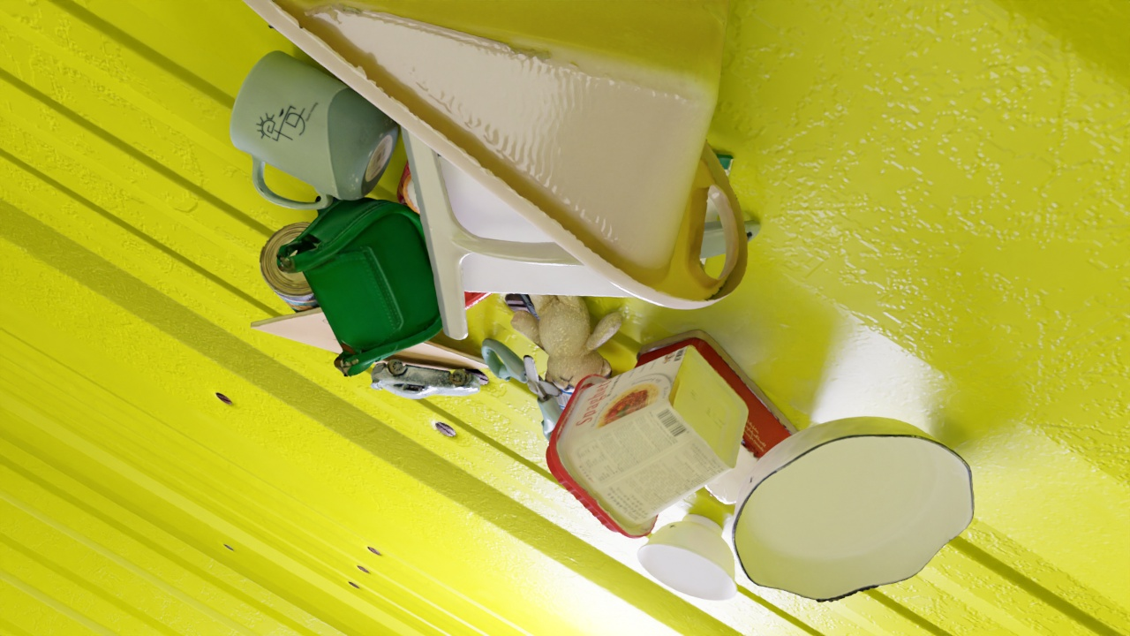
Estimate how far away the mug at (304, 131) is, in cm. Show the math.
Opposite edges: (234, 101), (377, 183)
True size ≈ 13.1 cm
Apparent size = √((377 - 234)² + (183 - 101)²) = 165 px
Focal length ≈ 810 px
Depth = focal length · true size / apparent size = 810 · 13.1 / 165 = 64.3 cm
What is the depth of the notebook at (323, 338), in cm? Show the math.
Opposite edges: (251, 323), (485, 366)
True size ≈ 25.0 cm
Apparent size = √((485 - 251)² + (366 - 323)²) = 238 px
Depth = focal length · true size / apparent size = 810 · 25.0 / 238 = 85.1 cm
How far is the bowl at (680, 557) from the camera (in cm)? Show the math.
Opposite edges: (637, 557), (733, 557)
True size ≈ 11.1 cm
Apparent size = 733 - 637 = 96 px
Depth = focal length · true size / apparent size = 810 · 11.1 / 96 = 93.7 cm
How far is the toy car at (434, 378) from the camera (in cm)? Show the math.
Opposite edges: (371, 374), (480, 389)
True size ≈ 12.2 cm
Apparent size = √((480 - 371)² + (389 - 374)²) = 110 px
Depth = focal length · true size / apparent size = 810 · 12.2 / 110 = 89.8 cm
